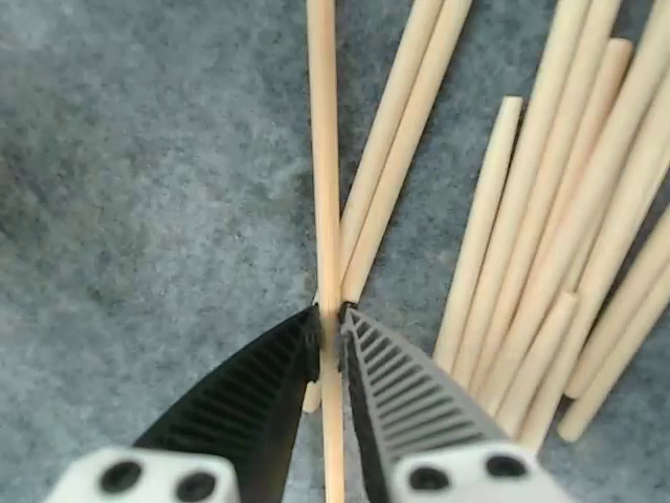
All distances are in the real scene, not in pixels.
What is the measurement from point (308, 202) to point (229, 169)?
21 mm

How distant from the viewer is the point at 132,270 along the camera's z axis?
0.418ft

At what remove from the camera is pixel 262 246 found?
121 mm

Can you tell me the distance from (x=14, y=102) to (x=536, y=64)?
123 mm

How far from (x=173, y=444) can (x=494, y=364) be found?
0.078 metres

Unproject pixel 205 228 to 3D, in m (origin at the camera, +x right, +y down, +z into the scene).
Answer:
(-0.033, -0.006, 0.121)

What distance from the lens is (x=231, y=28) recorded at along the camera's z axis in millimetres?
106

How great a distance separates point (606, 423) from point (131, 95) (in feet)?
0.492

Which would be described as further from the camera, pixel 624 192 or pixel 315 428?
pixel 315 428

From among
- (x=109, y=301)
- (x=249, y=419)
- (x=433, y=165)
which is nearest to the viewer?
(x=249, y=419)

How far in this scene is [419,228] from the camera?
0.382 feet

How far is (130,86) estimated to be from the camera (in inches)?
4.42

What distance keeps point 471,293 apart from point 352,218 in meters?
0.035

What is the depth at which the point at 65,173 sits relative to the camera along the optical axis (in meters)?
0.121

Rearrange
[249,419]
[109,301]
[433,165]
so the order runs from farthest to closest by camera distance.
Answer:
[109,301] → [433,165] → [249,419]

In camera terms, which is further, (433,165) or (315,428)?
(315,428)

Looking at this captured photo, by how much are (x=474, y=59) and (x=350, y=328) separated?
0.067 metres

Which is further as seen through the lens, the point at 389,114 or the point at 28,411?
the point at 28,411

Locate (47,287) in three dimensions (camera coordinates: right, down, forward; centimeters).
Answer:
(-8.0, 1.0, 13.2)

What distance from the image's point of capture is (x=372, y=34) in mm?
103

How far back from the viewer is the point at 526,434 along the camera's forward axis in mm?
124

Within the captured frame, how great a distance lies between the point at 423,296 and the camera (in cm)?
12.2

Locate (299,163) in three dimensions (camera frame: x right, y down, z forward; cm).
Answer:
(-0.8, -2.1, 11.4)
